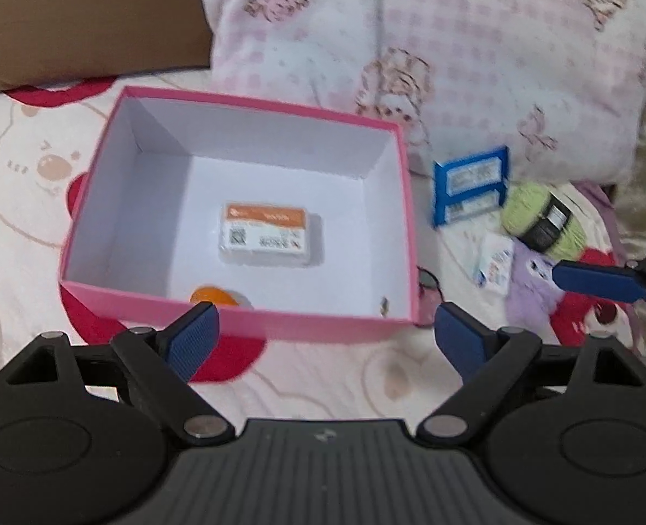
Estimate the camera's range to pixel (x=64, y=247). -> Its depth is about 27.1cm.
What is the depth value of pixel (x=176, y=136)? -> 40.9cm, roughly.
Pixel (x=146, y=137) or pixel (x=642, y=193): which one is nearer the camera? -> Pixel (x=146, y=137), by the look of it.
